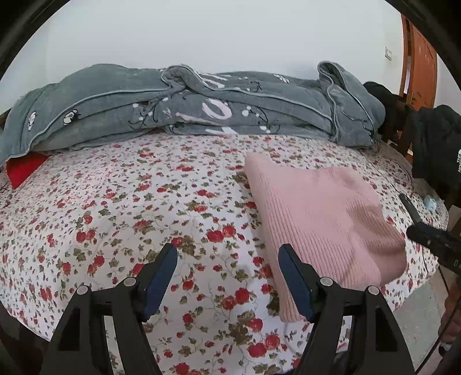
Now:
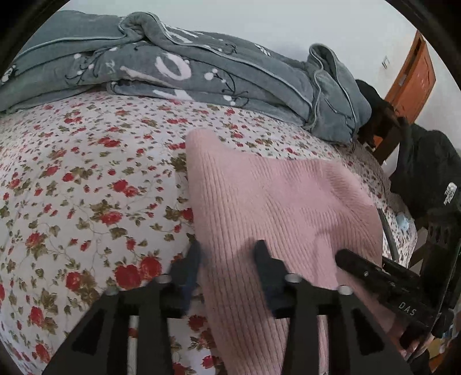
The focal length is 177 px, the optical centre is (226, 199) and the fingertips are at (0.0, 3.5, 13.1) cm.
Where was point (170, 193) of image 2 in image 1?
[236, 195]
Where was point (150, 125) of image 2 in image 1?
[210, 155]
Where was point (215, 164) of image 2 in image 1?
[264, 176]
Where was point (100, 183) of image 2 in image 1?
[188, 191]
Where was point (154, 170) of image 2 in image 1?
[222, 183]
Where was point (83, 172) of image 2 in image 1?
[172, 186]
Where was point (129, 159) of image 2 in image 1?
[203, 178]
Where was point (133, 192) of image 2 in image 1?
[212, 195]
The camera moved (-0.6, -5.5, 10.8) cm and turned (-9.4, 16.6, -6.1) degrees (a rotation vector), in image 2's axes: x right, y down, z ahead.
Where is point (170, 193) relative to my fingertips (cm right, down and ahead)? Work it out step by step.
In image 1: (236, 195)
Lens distortion: small
Without the rotation = (236, 195) rotated by (9.4, -16.6, 6.1) degrees = (186, 163)
Disparity in y = 163 − 193 = -30 px
Pixels from centre = 163 − 199 = -36 px
Depth = (focal length × move down − pixels from centre × move ahead) / disparity = (177 × (-5.5) − (-36) × 10.8) / (-30) = (-973.5 − (-388.8)) / (-30) = -584.7 / (-30) = 19.5 cm
Right of the camera ≈ -6.5 cm
Down from the camera ≈ -0.7 cm
Offset = (right, down, depth) − fingertips = (-6.5, -0.7, 19.5) − (0.0, 3.5, 13.1) = (-6.5, -4.2, 6.4) cm
Is that point where the fingertips would close? no
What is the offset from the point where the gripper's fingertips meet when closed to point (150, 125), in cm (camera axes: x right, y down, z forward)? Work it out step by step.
In image 1: (210, 155)
Lens distortion: too large to triangulate
Estimated depth ≈ 27.5 cm
Right of the camera ≈ -13.7 cm
Down from the camera ≈ -13.3 cm
Offset = (right, down, depth) − fingertips = (-13.7, -13.3, 27.5) − (0.0, 3.5, 13.1) = (-13.7, -16.8, 14.4) cm
Is that point where the fingertips would close? no
